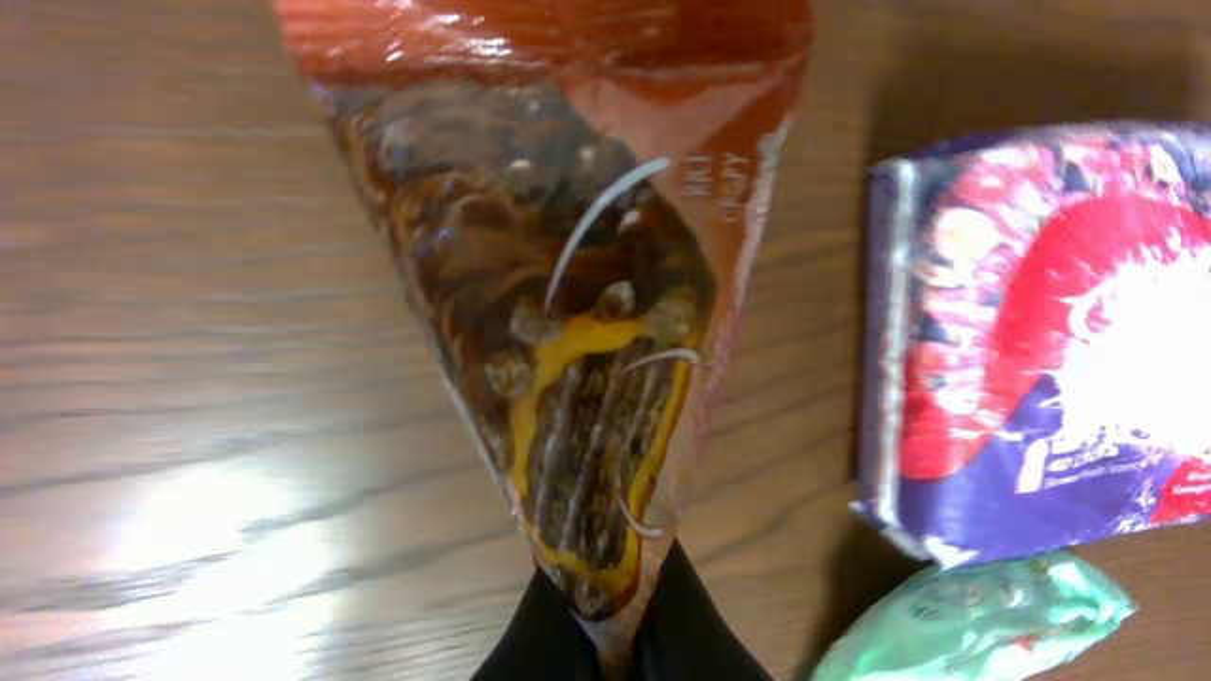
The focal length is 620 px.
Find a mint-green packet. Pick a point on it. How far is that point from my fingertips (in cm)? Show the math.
Where the fingertips would meet: at (598, 563), depth: about 9.5 cm
Mint-green packet: at (986, 623), depth: about 20.9 cm
Forward = object depth - fingertip depth = 20.9 - 9.5 = 11.4 cm
Right of the fingertips: about 13.3 cm
Down from the fingertips: about 6.3 cm
Straight-line distance = sqrt(forward^2 + right^2 + down^2) = sqrt(11.4^2 + 13.3^2 + 6.3^2) = 18.6 cm
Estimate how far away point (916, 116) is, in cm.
20.3
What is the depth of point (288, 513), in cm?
17.9
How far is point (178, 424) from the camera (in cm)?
16.7
